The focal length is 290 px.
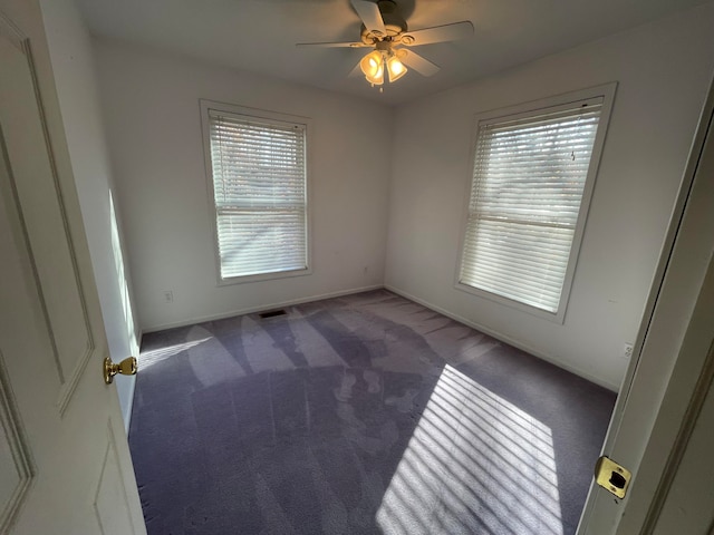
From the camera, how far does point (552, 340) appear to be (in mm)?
2539

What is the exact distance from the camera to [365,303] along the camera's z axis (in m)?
3.79

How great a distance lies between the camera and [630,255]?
80.9 inches

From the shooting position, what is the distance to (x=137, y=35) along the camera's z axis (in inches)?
86.0

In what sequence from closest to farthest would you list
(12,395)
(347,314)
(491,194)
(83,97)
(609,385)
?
(12,395) < (83,97) < (609,385) < (491,194) < (347,314)

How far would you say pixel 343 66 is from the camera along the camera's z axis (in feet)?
8.53

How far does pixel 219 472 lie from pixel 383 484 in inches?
33.1

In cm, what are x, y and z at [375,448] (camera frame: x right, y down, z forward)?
(11, 104, 165)

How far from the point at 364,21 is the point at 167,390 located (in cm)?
270

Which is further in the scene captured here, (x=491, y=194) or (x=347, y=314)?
(x=347, y=314)

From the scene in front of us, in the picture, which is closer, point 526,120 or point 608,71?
point 608,71

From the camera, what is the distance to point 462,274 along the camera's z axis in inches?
127

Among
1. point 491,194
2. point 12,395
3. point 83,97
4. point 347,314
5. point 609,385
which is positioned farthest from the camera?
point 347,314

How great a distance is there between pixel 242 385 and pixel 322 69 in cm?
282

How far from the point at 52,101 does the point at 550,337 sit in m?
3.20

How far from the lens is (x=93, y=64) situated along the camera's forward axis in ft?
7.05

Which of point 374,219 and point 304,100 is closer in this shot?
point 304,100

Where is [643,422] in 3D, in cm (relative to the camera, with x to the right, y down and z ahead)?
(49, 27, 50)

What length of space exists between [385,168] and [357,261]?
4.31ft

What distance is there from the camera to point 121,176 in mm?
2473

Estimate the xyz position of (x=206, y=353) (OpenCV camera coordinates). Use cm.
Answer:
(-131, 75, 252)

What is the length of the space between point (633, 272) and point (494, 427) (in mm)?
1482

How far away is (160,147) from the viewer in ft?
8.42
